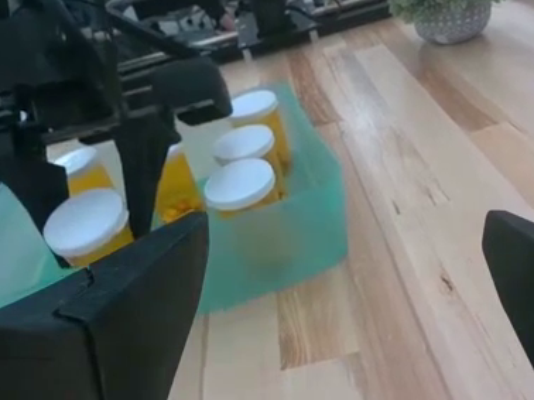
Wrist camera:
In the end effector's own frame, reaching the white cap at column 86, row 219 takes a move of 13.2 cm to the left, 7.0 cm down and 12.8 cm forward.
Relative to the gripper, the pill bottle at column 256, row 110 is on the left.
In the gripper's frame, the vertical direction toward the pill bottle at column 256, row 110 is down.
